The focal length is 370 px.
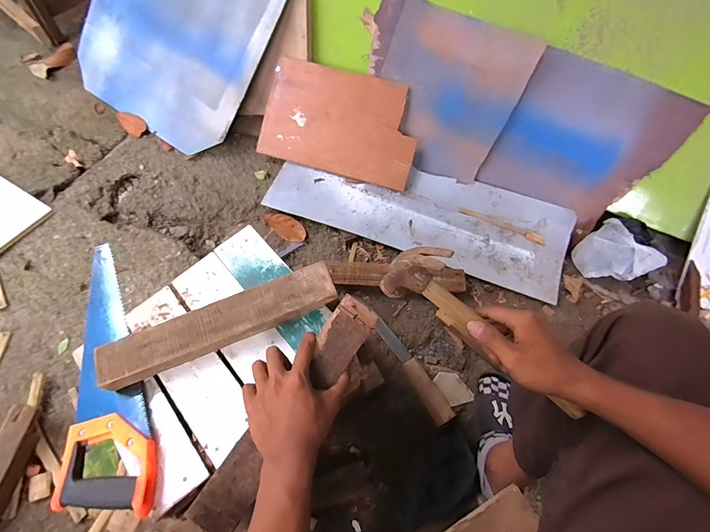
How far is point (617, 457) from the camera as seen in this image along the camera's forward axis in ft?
1.356

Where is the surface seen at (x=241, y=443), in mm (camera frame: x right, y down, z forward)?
(-143, 225, 463)

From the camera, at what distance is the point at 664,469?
1.225ft

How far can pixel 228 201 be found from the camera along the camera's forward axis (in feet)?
3.800

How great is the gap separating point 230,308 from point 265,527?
28.7 cm

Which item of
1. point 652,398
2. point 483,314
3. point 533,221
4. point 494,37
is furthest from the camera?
point 533,221

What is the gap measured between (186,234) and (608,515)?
3.722 ft

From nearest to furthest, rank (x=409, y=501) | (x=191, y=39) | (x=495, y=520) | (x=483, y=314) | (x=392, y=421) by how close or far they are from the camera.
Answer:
1. (x=483, y=314)
2. (x=495, y=520)
3. (x=409, y=501)
4. (x=392, y=421)
5. (x=191, y=39)

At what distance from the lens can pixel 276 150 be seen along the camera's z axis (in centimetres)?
116.9

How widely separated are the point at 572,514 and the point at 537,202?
868mm

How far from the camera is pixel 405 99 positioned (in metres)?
1.091

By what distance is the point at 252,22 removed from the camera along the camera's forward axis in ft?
3.679

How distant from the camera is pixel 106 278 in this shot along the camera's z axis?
2.125ft

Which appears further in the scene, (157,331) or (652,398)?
(157,331)

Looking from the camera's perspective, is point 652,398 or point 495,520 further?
point 495,520

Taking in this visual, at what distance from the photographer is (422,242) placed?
1035 mm

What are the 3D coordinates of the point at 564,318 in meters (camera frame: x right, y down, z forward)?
(0.573, 0.145, 0.989)

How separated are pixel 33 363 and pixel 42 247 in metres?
0.350

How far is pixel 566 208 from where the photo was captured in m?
1.083

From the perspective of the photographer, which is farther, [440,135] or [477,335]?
[440,135]

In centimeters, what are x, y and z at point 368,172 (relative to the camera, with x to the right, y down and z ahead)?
(4.2, -28.7, 113.3)

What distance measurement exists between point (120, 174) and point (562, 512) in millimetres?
1423

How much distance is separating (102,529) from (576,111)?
150.2 cm
